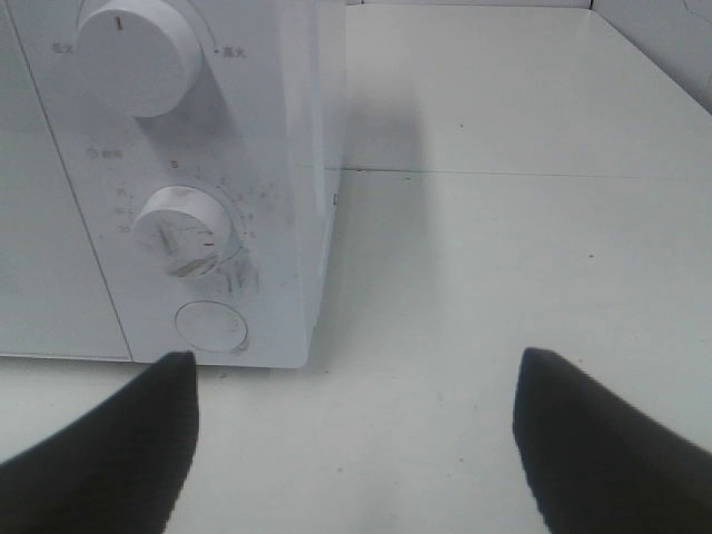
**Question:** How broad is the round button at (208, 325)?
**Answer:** 0.035 metres.

